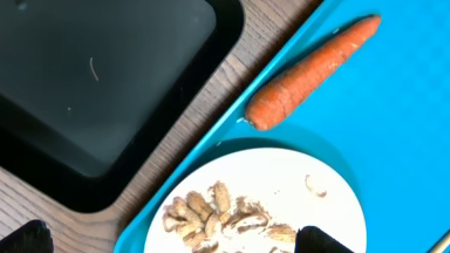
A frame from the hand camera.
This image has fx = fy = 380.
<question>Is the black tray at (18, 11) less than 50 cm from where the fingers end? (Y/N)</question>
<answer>Y</answer>
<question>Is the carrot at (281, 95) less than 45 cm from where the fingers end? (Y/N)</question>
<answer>Y</answer>
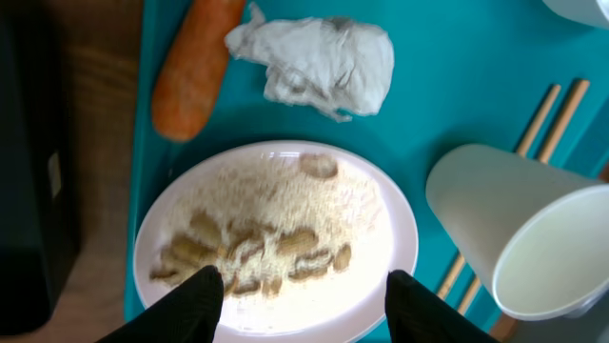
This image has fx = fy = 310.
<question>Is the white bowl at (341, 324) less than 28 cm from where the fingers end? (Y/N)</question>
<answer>Y</answer>
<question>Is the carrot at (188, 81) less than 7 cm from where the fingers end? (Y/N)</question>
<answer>N</answer>
